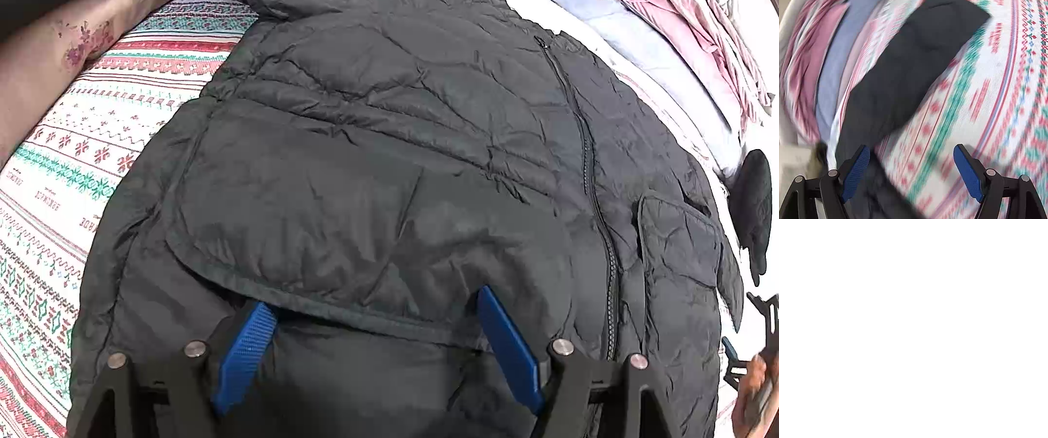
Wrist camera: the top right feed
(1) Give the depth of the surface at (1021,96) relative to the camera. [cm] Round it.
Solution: The surface at (1021,96) sits about 8 cm away.
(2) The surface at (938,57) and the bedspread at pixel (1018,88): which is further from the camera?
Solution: the surface at (938,57)
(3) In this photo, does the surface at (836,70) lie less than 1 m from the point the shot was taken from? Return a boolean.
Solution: True
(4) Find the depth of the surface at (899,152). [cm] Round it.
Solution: Maybe 18 cm.
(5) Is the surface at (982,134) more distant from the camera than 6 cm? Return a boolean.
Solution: True
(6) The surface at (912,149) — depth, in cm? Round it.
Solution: That's 16 cm.
